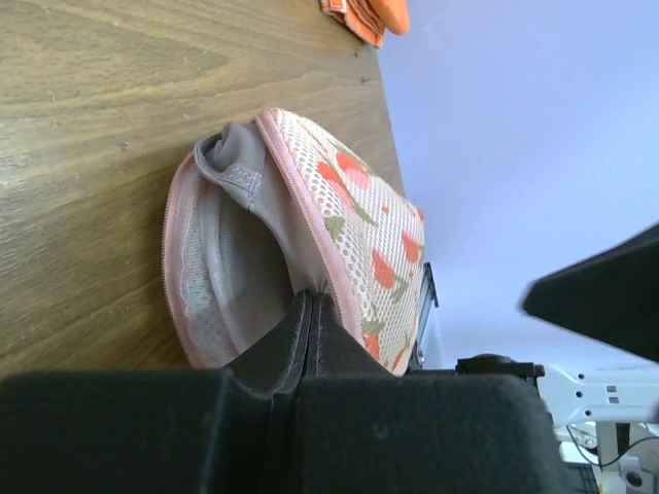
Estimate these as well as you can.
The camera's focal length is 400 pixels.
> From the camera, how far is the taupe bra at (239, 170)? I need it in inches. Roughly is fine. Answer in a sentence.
The image puts the taupe bra at (239, 170) at a depth of 5 inches.
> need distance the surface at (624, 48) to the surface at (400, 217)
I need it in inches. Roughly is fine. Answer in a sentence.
The straight-line distance between the surface at (624, 48) and the surface at (400, 217) is 21 inches.
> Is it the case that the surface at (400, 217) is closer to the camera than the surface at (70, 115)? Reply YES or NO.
NO
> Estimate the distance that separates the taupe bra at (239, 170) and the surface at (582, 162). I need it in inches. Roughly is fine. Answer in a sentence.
The actual distance between the taupe bra at (239, 170) and the surface at (582, 162) is close to 24 inches.
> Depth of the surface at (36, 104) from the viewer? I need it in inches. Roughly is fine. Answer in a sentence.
From the look of it, the surface at (36, 104) is 5 inches from the camera.
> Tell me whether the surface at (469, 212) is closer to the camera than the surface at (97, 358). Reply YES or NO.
NO
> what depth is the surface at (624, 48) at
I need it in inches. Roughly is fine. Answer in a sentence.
The camera sees the surface at (624, 48) at a depth of 21 inches.
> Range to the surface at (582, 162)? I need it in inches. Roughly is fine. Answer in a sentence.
The image puts the surface at (582, 162) at a depth of 23 inches.
